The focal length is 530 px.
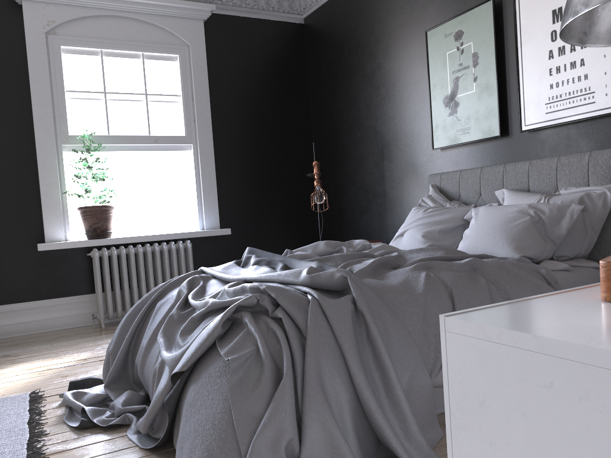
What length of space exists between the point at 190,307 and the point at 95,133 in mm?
3290

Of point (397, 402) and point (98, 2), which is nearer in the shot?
point (397, 402)

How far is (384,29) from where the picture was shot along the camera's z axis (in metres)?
5.39

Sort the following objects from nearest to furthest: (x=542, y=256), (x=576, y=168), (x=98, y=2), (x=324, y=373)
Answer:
(x=324, y=373) < (x=542, y=256) < (x=576, y=168) < (x=98, y=2)

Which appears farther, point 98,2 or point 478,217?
point 98,2

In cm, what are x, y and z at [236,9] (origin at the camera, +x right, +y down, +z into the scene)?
(-83, -277, 636)

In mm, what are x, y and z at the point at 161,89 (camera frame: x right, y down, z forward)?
(-1602, -1680, 5904)

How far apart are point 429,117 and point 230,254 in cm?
286

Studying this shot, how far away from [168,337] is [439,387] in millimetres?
1331

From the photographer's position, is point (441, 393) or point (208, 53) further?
point (208, 53)

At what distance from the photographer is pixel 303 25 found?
22.4 feet

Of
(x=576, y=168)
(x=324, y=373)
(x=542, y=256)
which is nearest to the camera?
(x=324, y=373)

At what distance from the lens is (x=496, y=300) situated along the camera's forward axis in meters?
2.72

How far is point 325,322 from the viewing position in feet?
7.05

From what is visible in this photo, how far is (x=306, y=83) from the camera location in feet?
22.5

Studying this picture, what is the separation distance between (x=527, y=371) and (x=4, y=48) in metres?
6.04

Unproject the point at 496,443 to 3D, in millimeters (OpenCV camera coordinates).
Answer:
(232, 248, 642)

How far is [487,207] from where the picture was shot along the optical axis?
12.0ft

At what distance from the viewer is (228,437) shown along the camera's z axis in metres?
1.86

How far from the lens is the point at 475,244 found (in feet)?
11.4

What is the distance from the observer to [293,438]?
1.84 metres

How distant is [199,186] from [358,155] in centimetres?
186

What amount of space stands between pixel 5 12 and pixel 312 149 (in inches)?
144
